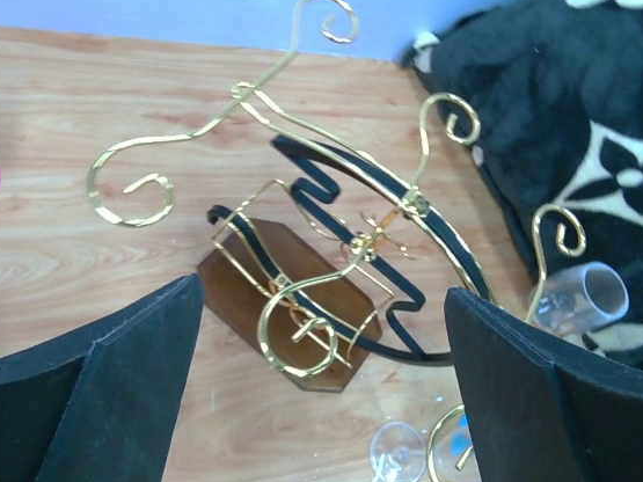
Which is more close to camera, pixel (227,379) or pixel (107,331)? -> Pixel (107,331)
distance from camera to pixel (245,132)? -> 0.616 meters
does pixel (256,428) exceed 0.8 meters in distance from the camera
Yes or no? -> No
Distance, pixel (227,379) to pixel (260,404)? -> 0.044 meters
How far is pixel (367,148) away from pixel (63,378)? -> 0.626 meters
How far off is pixel (63,378) from whoever took this picture? -> 0.073 meters
Length of the straight line joining pixel (245,132) and pixel (256,428)? -> 0.374 meters
What depth does the camera see pixel (367,148) at? -> 0.669 meters
